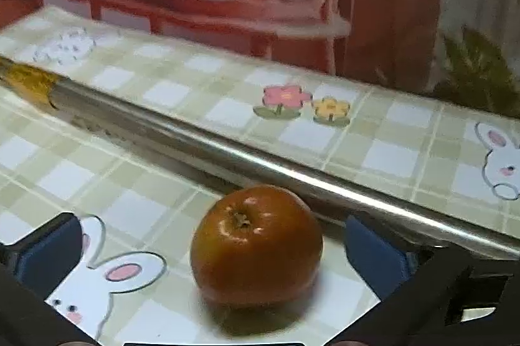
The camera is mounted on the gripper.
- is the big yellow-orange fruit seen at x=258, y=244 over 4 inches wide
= Nope.
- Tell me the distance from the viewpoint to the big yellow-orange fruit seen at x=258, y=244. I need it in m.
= 0.216
